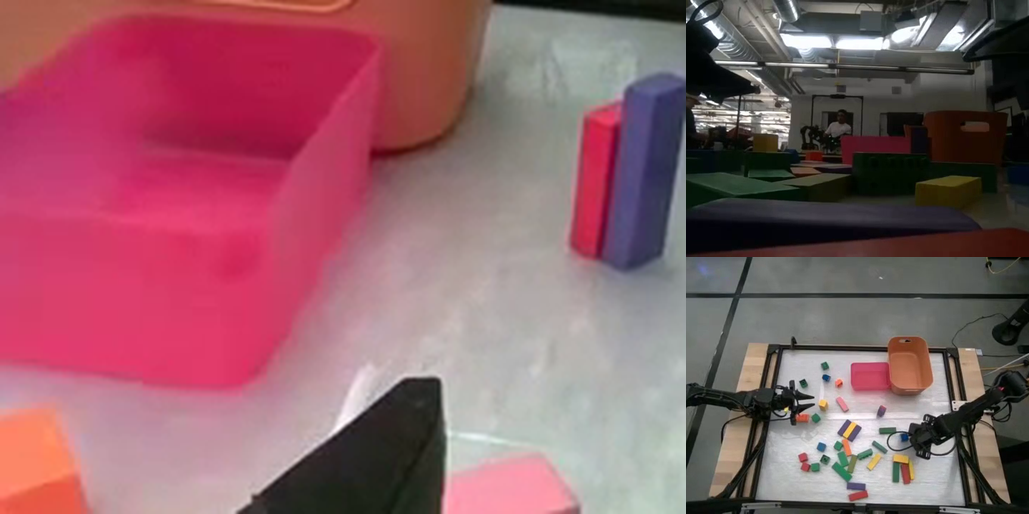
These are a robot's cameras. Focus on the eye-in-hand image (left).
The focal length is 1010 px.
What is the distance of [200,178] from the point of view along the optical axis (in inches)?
18.34

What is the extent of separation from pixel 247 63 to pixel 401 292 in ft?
0.460

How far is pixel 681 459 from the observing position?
302 millimetres

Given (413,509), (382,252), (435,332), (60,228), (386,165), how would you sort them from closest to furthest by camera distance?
(413,509) → (60,228) → (435,332) → (382,252) → (386,165)

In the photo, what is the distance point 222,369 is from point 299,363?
3.0 centimetres

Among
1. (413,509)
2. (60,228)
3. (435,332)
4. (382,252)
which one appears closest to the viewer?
(413,509)

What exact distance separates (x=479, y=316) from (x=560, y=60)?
281mm

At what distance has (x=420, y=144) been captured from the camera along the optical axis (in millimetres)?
492

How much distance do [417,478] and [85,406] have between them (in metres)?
0.264

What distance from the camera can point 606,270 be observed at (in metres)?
0.395

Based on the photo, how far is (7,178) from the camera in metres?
0.401

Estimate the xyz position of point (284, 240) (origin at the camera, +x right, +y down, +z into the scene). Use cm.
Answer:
(-1.8, -0.5, 33.1)

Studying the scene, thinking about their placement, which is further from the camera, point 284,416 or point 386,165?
point 386,165

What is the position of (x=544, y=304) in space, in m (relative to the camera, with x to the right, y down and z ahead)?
(0.077, 0.018, 0.377)

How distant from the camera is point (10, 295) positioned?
0.326 meters

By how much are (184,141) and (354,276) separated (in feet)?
0.446

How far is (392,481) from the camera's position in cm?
8.0

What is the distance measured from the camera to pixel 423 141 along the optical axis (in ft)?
1.602

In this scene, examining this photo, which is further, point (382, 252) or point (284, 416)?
point (382, 252)

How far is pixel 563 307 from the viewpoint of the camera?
0.374 metres

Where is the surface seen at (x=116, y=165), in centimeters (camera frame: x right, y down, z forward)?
(-10.2, -4.2, 47.5)

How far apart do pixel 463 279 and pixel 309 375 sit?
83 millimetres
